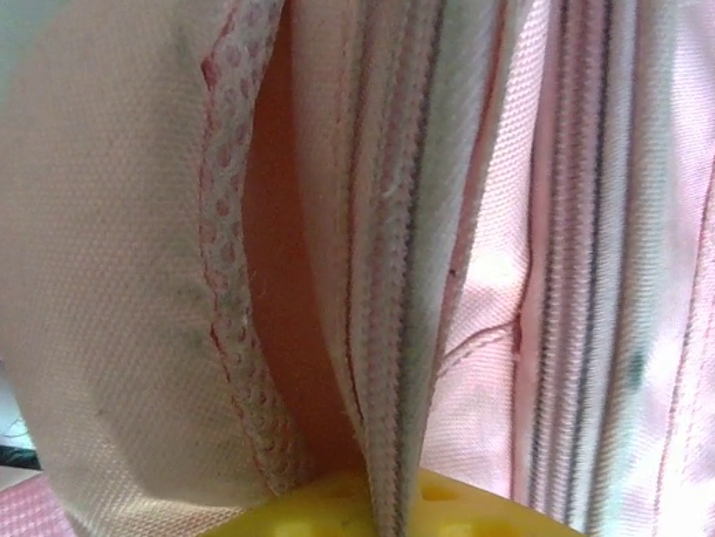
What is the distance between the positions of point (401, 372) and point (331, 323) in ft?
0.051

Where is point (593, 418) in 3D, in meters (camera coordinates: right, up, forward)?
(0.051, -0.032, 0.114)

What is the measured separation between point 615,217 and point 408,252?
5.5cm

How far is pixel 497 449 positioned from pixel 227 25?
96 mm

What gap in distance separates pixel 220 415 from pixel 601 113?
0.085m

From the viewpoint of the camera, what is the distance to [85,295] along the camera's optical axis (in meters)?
0.075

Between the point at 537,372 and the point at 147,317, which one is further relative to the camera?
the point at 537,372

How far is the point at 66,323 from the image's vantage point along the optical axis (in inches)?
3.02

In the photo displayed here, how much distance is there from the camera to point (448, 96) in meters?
0.069

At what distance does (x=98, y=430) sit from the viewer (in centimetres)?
8.0

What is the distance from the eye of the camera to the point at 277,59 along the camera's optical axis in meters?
0.081

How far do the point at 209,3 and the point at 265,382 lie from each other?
0.052 meters

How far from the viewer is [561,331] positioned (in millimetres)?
108

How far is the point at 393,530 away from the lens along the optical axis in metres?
0.071

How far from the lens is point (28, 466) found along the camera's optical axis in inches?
4.10

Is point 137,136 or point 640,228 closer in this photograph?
point 137,136

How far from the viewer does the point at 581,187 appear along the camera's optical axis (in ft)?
0.338

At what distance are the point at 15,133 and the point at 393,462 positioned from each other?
69mm

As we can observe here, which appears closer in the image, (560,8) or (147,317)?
(147,317)

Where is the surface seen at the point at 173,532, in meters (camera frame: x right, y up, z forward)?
(-0.030, -0.043, 0.087)

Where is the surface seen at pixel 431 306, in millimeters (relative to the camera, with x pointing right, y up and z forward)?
(10, -5, 73)
